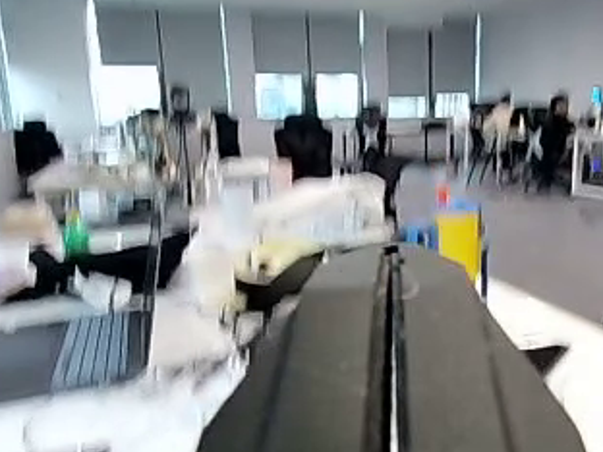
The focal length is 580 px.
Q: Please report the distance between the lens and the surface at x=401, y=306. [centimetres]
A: approx. 7.6 cm
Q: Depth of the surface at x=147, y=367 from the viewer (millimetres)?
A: approx. 901 mm
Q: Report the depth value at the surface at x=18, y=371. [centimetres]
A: approx. 92.1 cm
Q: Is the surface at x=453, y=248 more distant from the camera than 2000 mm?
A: nope
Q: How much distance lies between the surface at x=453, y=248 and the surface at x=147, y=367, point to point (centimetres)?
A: approx. 50.0 cm
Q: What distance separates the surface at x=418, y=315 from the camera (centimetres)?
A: approx. 7.3 cm
